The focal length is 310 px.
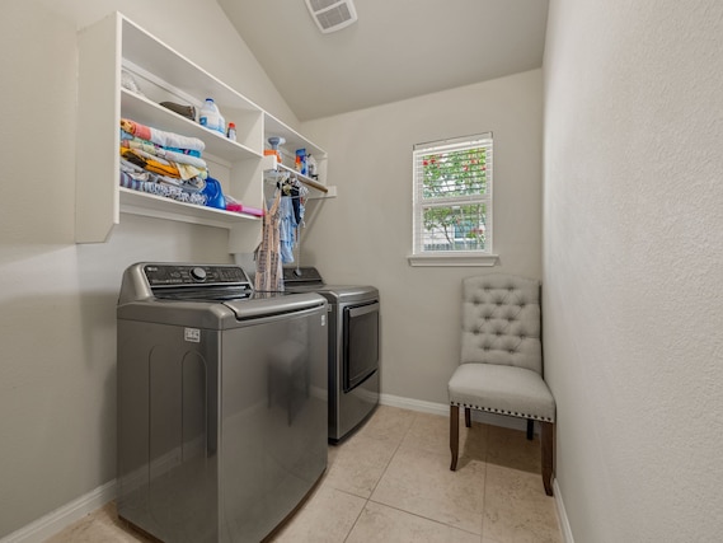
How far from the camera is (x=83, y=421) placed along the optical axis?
56.5 inches

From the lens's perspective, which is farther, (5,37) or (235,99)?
(235,99)

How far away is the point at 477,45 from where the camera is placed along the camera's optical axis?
2.19 metres

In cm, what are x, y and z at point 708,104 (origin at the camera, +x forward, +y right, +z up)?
(41, 45, 22)

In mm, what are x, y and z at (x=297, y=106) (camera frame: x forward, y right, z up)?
(2875, -593, 1527)

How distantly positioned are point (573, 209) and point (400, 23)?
1835 mm

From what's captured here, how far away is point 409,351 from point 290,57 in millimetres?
2551

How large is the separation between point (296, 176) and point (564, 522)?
255cm

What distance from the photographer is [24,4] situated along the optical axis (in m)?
1.25

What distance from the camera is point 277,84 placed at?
2.69m

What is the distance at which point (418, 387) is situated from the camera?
2.56 meters

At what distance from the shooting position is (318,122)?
9.78 ft

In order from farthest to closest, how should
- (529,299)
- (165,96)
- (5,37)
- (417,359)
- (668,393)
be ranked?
(417,359) → (529,299) → (165,96) → (5,37) → (668,393)

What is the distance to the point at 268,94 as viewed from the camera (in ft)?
8.59

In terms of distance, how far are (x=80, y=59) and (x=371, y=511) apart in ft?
8.16

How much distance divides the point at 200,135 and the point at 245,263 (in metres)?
0.96

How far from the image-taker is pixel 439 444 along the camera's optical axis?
2066mm

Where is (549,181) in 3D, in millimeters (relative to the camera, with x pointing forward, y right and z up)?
(1817, 1086, 521)

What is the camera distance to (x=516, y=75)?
230 cm

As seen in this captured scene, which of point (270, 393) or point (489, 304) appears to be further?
point (489, 304)

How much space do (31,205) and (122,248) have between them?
383 millimetres

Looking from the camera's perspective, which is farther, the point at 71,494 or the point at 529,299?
the point at 529,299

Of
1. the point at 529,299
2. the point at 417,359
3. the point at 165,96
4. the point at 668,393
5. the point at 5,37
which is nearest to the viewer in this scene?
the point at 668,393
